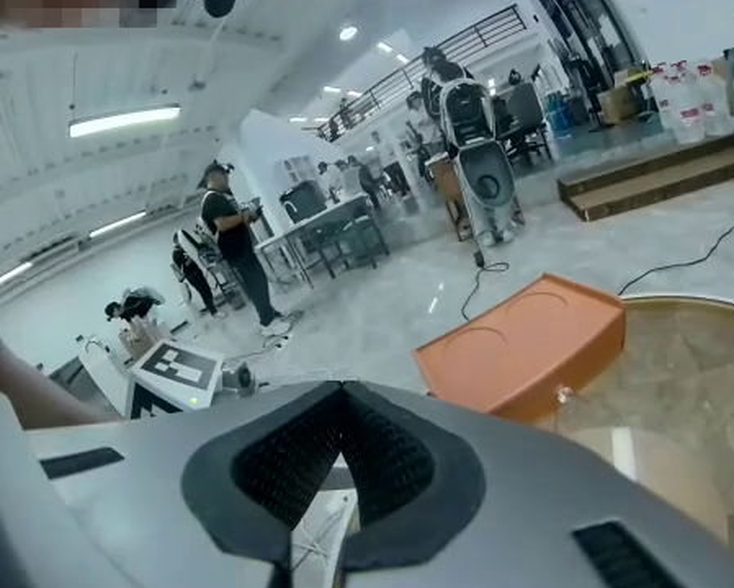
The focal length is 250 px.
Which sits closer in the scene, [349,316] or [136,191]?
[349,316]

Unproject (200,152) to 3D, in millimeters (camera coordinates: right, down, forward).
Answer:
(-2928, -2449, 3300)

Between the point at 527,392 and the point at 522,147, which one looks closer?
the point at 527,392

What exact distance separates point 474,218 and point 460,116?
753mm

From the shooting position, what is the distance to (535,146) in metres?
2.585

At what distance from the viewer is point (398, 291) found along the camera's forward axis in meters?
1.879

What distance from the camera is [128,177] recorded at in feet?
8.766

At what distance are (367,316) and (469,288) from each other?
72.4cm

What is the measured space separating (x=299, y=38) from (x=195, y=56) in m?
1.213

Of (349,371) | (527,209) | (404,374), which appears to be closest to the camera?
(404,374)

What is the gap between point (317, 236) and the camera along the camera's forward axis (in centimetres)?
314.5

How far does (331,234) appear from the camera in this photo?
313.7cm

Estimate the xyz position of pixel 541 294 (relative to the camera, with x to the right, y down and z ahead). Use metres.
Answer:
(0.255, 0.007, 0.326)

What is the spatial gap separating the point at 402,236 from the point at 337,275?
0.952 meters

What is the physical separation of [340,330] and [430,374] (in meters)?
1.458

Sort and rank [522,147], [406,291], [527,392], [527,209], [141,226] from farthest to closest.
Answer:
[141,226], [522,147], [527,209], [406,291], [527,392]

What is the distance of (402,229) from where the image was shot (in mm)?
2762

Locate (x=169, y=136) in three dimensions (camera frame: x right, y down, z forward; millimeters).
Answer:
(-2799, -2189, 2391)

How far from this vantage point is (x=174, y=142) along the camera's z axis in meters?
2.584

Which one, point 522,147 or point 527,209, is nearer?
point 527,209

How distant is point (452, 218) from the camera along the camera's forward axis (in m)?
2.146

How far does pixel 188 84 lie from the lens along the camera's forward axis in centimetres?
177.1

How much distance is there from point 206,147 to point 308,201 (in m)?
2.246
